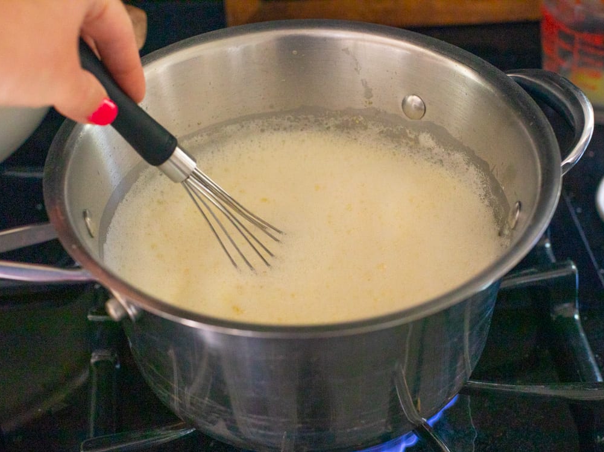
(1) Length of the straight line joining the black whisk handle seen at (131, 115) and the whisk seen at (185, 174), in centimetres? Tell me briefly.
Solution: I'd say 4.8 cm.
